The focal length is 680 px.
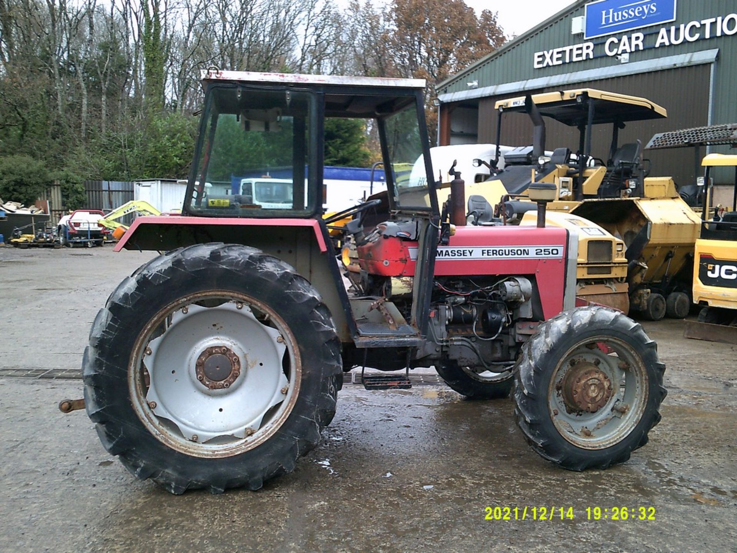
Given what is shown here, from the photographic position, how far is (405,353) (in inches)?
183

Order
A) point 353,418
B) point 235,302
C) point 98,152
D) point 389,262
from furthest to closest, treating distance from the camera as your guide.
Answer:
point 98,152, point 353,418, point 389,262, point 235,302

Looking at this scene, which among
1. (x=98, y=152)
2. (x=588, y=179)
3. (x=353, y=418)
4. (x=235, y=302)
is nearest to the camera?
(x=235, y=302)

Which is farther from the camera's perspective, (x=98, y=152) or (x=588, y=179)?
(x=98, y=152)

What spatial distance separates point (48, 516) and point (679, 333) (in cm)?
857

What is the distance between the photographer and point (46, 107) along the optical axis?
30266mm

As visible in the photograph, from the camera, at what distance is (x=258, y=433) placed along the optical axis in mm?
3891

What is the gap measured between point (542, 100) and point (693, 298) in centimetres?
431

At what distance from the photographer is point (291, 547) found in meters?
3.33

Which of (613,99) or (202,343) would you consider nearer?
(202,343)

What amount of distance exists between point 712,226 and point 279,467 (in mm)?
7372

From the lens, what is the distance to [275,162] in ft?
13.9

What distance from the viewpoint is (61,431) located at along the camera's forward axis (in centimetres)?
504

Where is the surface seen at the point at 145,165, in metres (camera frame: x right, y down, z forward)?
(-10.18, -5.05, 31.11)

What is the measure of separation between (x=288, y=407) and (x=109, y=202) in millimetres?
28482

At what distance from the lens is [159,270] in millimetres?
3709

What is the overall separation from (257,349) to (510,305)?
78.8 inches

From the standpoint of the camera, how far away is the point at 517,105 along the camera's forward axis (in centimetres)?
1196

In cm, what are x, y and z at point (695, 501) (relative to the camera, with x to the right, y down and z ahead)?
(189, 130, 394)

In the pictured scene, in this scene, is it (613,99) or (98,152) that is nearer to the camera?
(613,99)

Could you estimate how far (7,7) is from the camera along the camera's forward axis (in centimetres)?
2911

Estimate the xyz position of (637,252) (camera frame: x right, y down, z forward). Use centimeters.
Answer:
(394, -36, 998)

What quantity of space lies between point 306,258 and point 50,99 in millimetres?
31926
